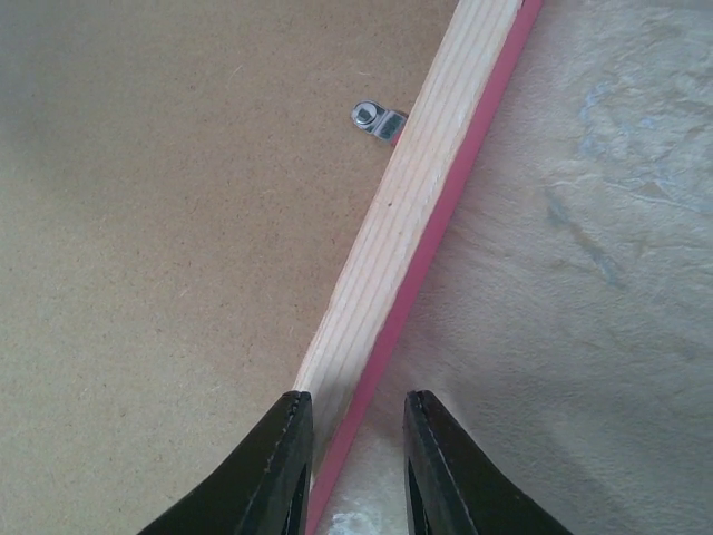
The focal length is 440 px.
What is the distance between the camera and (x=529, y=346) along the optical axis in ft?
0.339

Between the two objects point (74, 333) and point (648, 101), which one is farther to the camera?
point (74, 333)

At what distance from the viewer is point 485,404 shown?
10.4 centimetres

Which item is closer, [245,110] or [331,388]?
[331,388]

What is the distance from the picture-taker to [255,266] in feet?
0.422

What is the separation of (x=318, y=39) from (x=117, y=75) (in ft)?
0.266

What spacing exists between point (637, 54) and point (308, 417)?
0.115m

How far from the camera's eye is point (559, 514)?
96 millimetres

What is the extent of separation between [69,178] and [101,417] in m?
0.087

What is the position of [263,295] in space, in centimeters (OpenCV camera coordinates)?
(-2.7, 0.9, 12.6)

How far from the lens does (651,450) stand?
9.2 centimetres

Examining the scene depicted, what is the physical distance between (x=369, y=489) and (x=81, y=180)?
0.473ft

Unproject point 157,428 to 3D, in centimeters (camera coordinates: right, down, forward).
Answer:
(-5.9, 4.8, 12.8)

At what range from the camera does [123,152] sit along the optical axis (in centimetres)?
15.3

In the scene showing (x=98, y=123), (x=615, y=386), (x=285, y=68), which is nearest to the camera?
(x=615, y=386)

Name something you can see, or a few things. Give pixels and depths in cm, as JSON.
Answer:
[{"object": "clip", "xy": [379, 118], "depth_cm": 12.1}]

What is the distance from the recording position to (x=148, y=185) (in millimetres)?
147

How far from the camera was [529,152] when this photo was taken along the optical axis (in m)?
0.110
